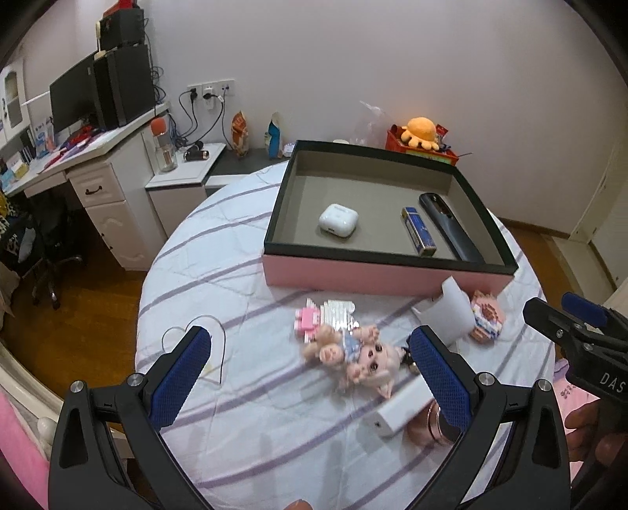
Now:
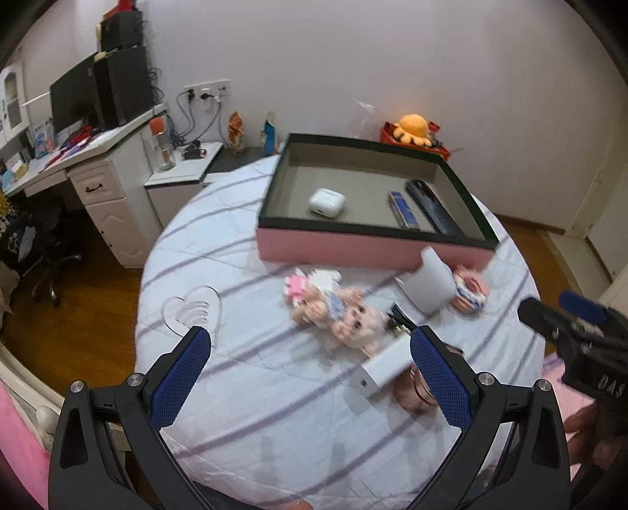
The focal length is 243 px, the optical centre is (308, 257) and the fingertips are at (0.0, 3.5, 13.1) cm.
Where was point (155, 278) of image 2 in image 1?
[154, 303]
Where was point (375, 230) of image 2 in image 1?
[392, 259]
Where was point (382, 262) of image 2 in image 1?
[398, 289]
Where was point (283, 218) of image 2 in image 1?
[291, 244]
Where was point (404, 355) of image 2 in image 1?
[421, 395]
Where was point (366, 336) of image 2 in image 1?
[383, 376]
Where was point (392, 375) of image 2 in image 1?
[408, 417]
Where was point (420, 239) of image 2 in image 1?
[439, 267]
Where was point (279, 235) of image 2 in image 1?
[287, 262]
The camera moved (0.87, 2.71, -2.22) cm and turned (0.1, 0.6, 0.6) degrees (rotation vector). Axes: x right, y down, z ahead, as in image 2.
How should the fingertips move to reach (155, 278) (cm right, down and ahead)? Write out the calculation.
Same point in image 1: (154, 303)
Lens distortion: too large to triangulate
Depth ~ 23.7 cm
Right of the camera ~ -17.4 cm
Down from the camera ~ 2.3 cm
Offset = (right, down, depth) - fingertips = (-17.4, 2.3, 23.7) - (0.0, 3.5, 13.1) = (-17.4, -1.2, 10.6) cm
Would the fingertips close on that exact spot? no
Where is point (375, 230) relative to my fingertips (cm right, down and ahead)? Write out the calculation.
Same point in image 1: (392, 259)
Lens distortion: small
With the camera's turn undone = (392, 259) rotated by (-0.1, -0.6, -0.6) degrees = (389, 259)
Disparity in y = 259 - 230 = 29 px
Pixels from centre = 259 - 257 = 2 px
Depth = (focal length * move down - pixels from centre * move ahead) / disparity = (243 * 2.71 - 2 * (-2.22)) / 29 = (658.53 - (-4.44)) / 29 = 662.97 / 29 = 22.9 cm
Right of the camera ~ 6.6 cm
Down from the camera ~ -2.6 cm
Offset = (right, down, depth) - fingertips = (6.6, -2.6, 22.9) - (0.0, 3.5, 13.1) = (6.6, -6.1, 9.8) cm
Would the fingertips close on that exact spot? no
